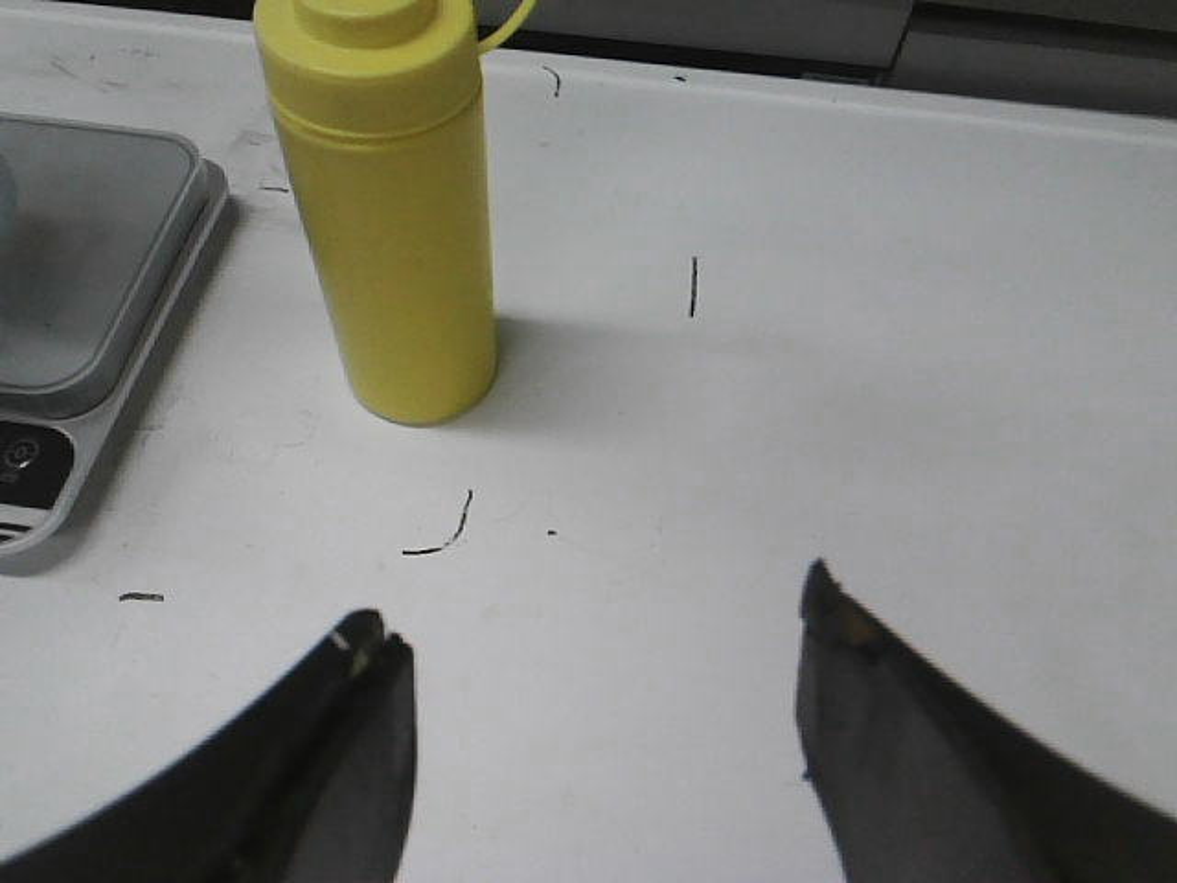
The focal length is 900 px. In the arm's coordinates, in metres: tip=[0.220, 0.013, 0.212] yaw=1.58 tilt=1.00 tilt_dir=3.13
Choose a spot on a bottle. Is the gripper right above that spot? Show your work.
Bottle: at (383, 221)
Where the gripper would land: below the image
Gap right in the image ≈ -0.061 m
Gap up in the image ≈ 0.173 m
Image right, in the arm's axes = (cos(yaw), sin(yaw)) = (cos(1.58), sin(1.58)) = (-0.009, 1.000)
Image up, in the arm's axes = (-sin(yaw), cos(yaw)) = (-1.000, -0.009)
Move = gap right * image right + gap up * image up = -0.061 * (-0.009, 1.000) + 0.173 * (-1.000, -0.009) = (-0.172, -0.063) m
Target = tip + move = (0.220, 0.013) + (-0.172, -0.063) = (0.048, -0.050) m
Length of the move = sqrt((-0.172)^2 + (-0.063)^2) = 0.183 m
Lined up (within 0.02 m)? 0.183 >= 0.02, so no
